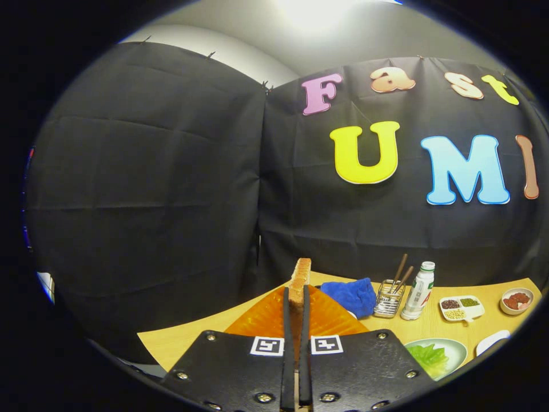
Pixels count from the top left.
How much distance separates the camera from the point at (275, 111)? (in centimetres)
Answer:
113.1 cm, roughly.
Give me the range from the camera to the point at (407, 249). (in centimetres)
Answer:
Estimated at 56.7 cm.
The point at (409, 230) nearer to the lens than the point at (348, 340)? Write 1 for yes and 0 for no.
Answer:
0
distance camera the point at (349, 327)
(in centimetres)
Answer:
That's 7.2 cm.
Tell me how far it is between the point at (215, 187) and the point at (348, 340). (in centimetres)
Answer:
Close to 94.6 cm.
